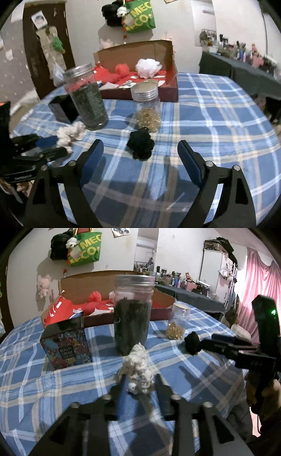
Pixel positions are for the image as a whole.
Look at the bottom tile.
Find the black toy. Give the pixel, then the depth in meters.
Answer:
(192, 343), 0.194 meters

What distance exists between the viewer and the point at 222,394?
5.05 inches

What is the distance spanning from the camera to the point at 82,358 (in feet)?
0.49

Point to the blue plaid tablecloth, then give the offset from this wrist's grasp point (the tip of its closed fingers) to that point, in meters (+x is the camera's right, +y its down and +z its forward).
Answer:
[52,382], offset (-0.131, 0.014, -0.015)

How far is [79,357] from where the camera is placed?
5.68 inches

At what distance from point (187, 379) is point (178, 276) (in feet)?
5.19

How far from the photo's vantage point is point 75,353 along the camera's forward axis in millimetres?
137

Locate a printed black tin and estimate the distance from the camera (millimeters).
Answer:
(65, 344), 120 millimeters

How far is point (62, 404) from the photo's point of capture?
0.10m

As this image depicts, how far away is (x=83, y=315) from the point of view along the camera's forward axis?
287 mm

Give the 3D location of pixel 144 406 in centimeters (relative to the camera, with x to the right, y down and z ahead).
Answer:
(0.5, 6.8, 11.8)

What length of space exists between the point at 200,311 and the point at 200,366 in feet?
1.24

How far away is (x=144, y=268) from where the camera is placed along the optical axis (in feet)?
3.64

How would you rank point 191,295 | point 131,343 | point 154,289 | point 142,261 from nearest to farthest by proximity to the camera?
point 131,343 < point 154,289 < point 191,295 < point 142,261

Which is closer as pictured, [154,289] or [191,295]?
[154,289]

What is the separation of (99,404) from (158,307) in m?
0.36

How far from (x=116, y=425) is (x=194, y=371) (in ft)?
0.49

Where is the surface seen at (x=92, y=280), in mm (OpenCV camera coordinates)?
(-201, -290, 348)

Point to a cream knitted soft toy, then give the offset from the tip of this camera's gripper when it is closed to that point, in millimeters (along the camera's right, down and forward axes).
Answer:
[138, 366], offset (-3, -16, -13)

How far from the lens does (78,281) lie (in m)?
0.32

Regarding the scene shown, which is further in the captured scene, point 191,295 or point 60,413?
point 191,295
